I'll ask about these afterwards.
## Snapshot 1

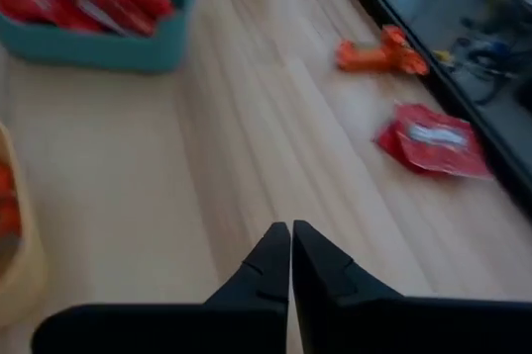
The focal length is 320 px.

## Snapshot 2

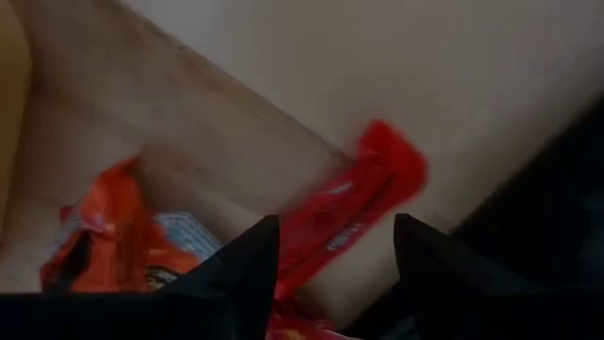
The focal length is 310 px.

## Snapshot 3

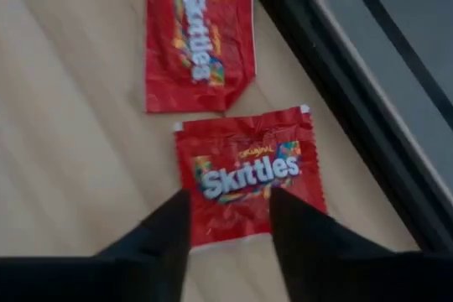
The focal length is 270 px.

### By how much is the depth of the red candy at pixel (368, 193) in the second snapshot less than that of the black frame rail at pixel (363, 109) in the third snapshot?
1.8 inches

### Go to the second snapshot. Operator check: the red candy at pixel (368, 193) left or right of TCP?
Right

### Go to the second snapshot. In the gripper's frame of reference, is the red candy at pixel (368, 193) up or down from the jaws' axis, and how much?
0.3 inches up

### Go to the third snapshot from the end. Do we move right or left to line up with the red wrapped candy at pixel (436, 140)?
Right

